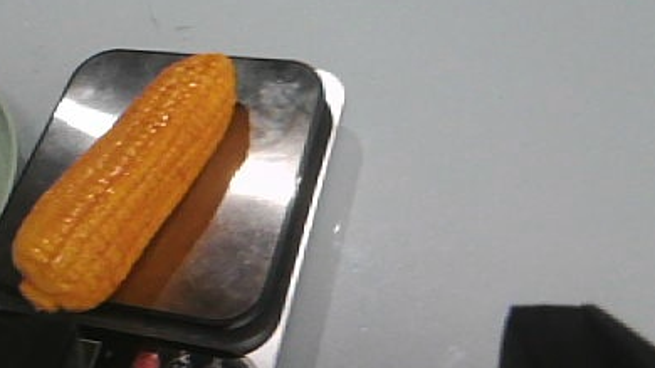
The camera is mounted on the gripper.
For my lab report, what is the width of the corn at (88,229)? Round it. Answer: 4 cm, roughly.
